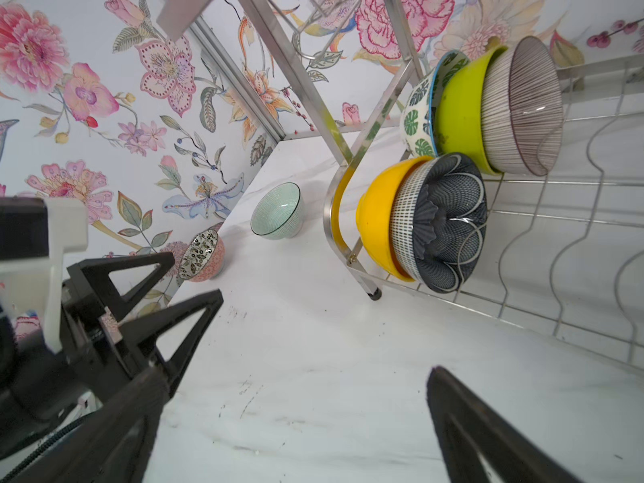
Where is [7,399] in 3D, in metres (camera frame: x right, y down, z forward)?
(-0.194, 0.092, 0.149)

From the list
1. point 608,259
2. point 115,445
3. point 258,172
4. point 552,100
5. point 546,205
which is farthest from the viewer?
point 258,172

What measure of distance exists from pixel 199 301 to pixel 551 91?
383mm

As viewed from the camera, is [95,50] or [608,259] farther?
[95,50]

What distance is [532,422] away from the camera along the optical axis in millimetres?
239

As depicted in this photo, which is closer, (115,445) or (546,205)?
(115,445)

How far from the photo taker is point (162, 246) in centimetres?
65.4

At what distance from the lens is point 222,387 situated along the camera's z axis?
40.7cm

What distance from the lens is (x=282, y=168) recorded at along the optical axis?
0.676 metres

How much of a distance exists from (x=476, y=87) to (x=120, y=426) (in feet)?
1.015

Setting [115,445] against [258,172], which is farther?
[258,172]

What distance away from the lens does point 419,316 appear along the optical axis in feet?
1.057

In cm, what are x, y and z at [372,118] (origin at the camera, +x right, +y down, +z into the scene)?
(5.3, -12.7, 29.8)

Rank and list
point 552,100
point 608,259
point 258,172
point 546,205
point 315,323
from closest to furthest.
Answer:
point 608,259 < point 552,100 < point 546,205 < point 315,323 < point 258,172

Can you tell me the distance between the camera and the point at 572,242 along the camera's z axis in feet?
0.937

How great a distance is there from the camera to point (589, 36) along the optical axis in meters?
0.354

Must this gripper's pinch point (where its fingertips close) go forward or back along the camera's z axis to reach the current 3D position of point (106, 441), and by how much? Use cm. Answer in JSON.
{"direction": "back", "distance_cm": 3.2}

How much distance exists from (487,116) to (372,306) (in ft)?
0.734

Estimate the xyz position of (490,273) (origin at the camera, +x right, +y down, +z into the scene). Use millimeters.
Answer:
(175, 30, 309)

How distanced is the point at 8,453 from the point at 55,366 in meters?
0.054

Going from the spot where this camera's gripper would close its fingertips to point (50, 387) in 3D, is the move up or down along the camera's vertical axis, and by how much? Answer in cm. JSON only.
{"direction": "down", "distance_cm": 4.4}

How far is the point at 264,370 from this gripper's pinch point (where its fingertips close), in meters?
0.325

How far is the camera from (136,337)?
6.39 inches

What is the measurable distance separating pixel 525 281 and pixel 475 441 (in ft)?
0.862

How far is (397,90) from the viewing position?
31.0 cm

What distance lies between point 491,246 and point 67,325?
0.395m

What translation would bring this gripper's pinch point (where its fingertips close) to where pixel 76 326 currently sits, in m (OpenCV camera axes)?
(-0.163, 0.011, 0.080)
